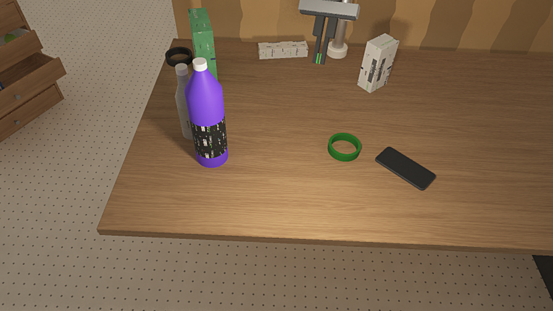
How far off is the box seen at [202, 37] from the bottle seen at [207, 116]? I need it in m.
about 0.37 metres
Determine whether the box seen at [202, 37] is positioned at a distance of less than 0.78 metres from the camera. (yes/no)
no
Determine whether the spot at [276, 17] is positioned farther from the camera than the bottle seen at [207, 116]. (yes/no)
yes
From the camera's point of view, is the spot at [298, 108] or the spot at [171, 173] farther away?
the spot at [298, 108]
